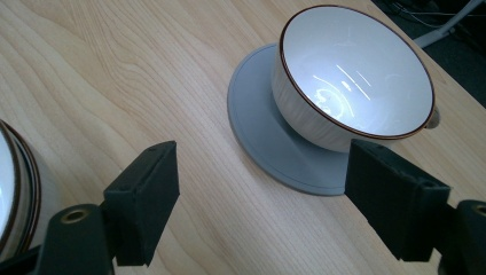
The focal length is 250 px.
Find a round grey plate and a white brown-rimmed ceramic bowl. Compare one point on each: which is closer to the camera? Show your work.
Round grey plate: at (306, 166), depth ≈ 20.3 cm
White brown-rimmed ceramic bowl: at (29, 197), depth ≈ 9.2 cm
Compare the depths: 9.2 < 20.3
Closer: white brown-rimmed ceramic bowl
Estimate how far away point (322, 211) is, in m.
0.194
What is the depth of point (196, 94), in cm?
21.4
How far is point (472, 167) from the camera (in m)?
0.250
